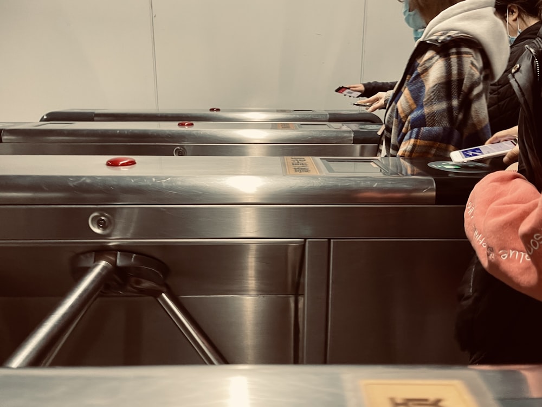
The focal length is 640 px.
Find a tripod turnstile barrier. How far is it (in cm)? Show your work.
Position in the image: (109, 283)
Edge pixels: (4, 364), (174, 296)
Size in the image = sqrt((174 - 4)^2 + (364 - 296)^2) = 183 px
Actual size ≈ 38.4 cm
Depth = focal length * actual size / size in the image = 640 * 38.4 / 183 = 134.3 cm
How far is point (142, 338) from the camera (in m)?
1.459
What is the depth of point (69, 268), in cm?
136.8
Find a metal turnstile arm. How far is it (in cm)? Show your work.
Position in the image: (190, 329)
Edge pixels: (161, 293), (219, 364)
Size in the image = sqrt((219 - 161)^2 + (364 - 293)^2) = 92 px
Actual size ≈ 19.9 cm
Depth = focal length * actual size / size in the image = 640 * 19.9 / 92 = 138.4 cm
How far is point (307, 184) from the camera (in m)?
1.307
